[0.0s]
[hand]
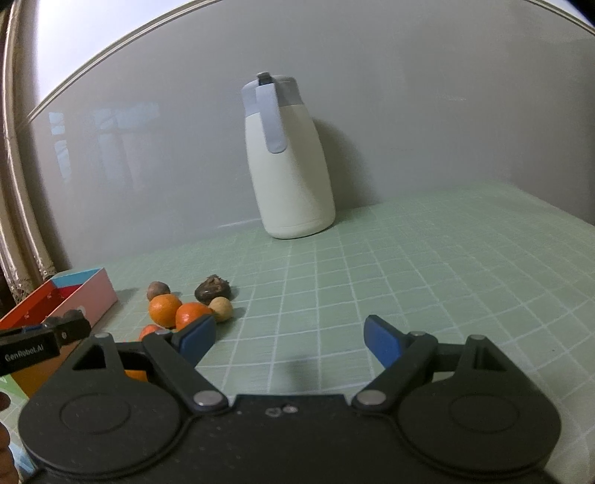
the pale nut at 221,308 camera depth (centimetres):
25.9
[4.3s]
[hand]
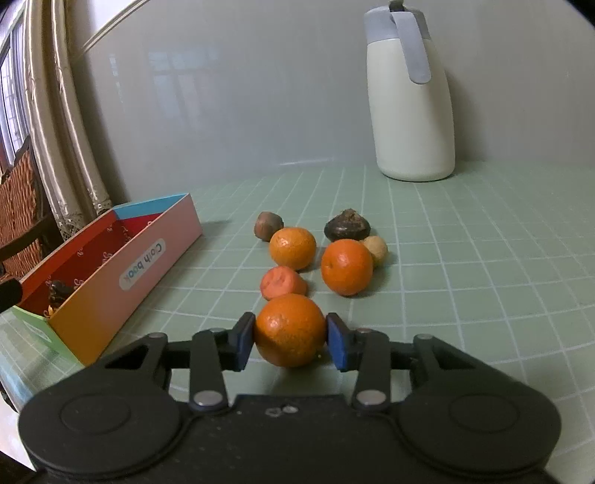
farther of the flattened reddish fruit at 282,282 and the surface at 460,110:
surface at 460,110
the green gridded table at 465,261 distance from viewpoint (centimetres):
19.7
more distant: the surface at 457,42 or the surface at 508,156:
surface at 508,156
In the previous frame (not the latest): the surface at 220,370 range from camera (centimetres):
20.2
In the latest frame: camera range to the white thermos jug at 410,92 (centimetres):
28.9
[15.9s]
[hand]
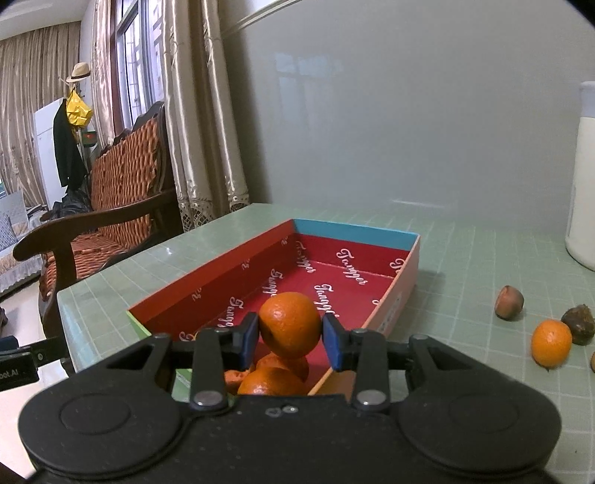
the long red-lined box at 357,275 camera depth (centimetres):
31.3
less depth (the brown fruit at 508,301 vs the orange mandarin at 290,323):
orange mandarin
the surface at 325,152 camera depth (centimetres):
59.3
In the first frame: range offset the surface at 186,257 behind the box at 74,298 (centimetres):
21.1
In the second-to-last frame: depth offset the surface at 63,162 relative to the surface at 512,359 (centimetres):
46.1
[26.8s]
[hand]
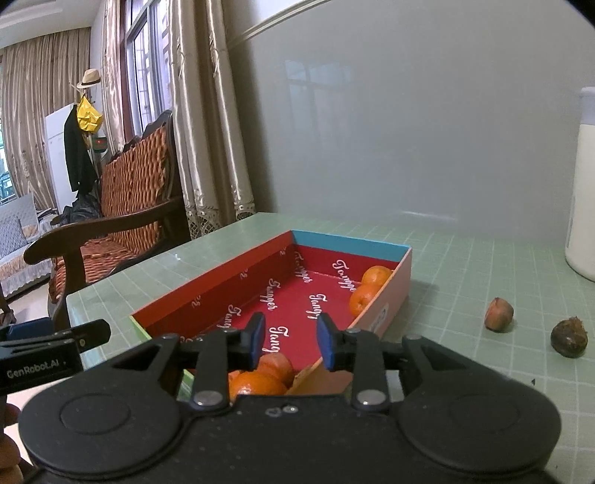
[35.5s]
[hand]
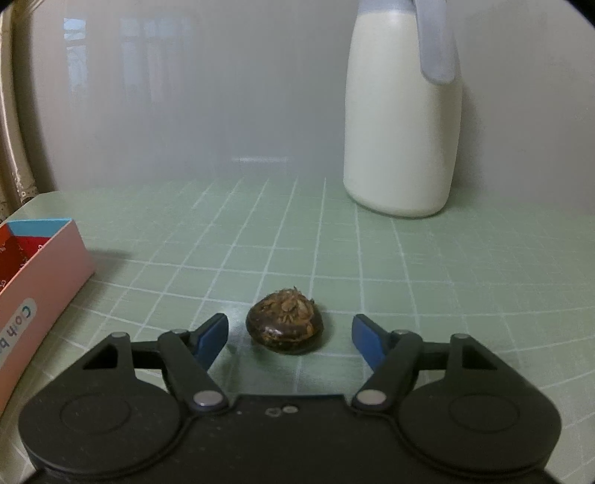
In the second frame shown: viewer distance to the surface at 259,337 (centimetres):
12.4
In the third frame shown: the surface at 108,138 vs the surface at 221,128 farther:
surface at 108,138
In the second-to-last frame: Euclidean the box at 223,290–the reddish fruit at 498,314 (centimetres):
28.1
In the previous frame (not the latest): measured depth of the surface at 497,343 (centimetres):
19.0
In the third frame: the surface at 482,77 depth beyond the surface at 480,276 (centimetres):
4.3
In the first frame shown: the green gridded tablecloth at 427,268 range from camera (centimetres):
27.4
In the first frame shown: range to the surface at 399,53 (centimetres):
41.3
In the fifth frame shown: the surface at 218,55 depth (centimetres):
31.3
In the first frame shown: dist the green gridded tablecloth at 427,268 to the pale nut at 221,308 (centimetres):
21.9
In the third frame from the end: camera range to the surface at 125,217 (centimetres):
67.7
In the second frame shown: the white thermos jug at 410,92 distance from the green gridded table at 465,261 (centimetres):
23.4
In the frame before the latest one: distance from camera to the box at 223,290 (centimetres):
29.4
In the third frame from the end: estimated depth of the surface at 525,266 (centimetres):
26.7
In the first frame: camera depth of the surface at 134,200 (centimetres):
58.5
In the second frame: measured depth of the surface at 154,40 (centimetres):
44.7
